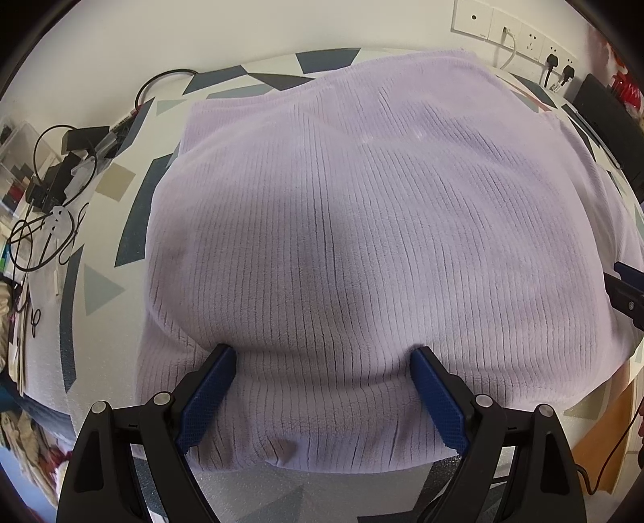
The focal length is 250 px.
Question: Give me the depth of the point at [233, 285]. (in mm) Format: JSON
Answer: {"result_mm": 114}

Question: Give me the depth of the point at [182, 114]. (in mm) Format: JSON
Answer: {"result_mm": 230}

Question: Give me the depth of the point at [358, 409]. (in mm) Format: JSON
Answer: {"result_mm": 97}

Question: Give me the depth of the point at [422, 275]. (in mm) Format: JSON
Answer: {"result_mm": 108}

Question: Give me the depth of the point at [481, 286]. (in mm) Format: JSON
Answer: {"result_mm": 100}

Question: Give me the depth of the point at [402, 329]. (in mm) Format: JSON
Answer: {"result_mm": 105}

